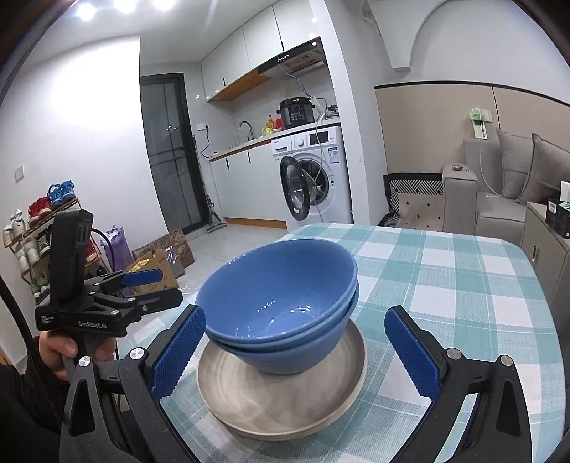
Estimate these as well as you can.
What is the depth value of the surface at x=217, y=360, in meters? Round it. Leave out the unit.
0.24

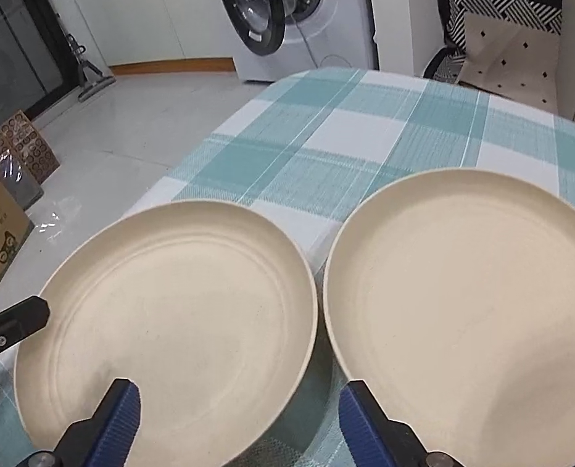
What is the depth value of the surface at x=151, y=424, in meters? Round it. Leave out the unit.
0.17

